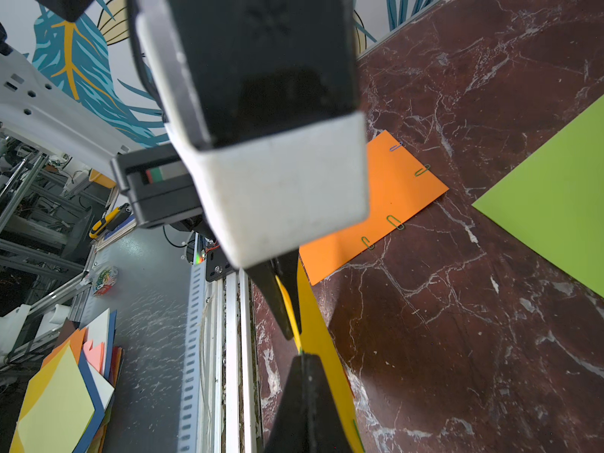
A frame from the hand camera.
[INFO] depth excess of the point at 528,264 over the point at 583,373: 0.045 m
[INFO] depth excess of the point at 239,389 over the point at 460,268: 0.076 m
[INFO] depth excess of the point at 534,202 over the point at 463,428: 0.040 m
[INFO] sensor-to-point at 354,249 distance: 0.347 m
